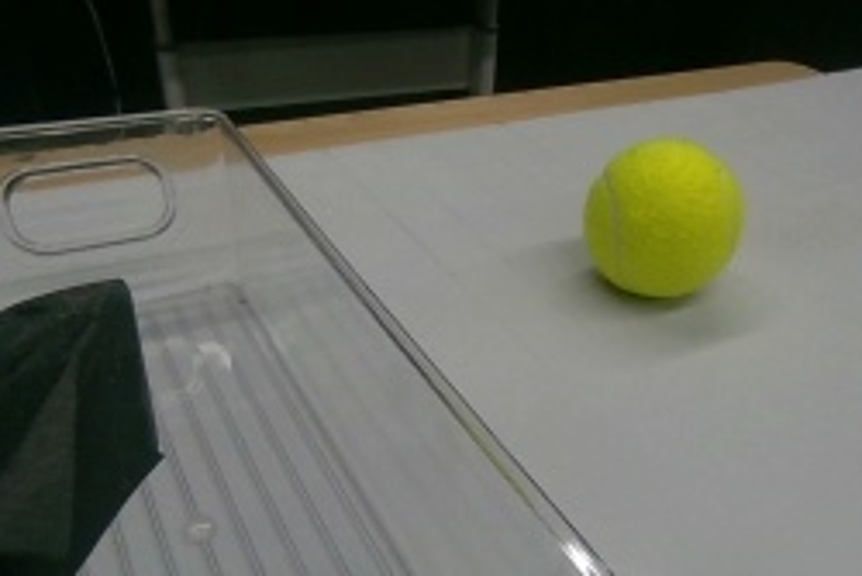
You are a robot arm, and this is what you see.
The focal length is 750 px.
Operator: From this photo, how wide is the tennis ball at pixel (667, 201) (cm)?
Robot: About 6.4 cm
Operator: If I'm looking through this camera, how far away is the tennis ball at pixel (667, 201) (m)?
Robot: About 0.294 m
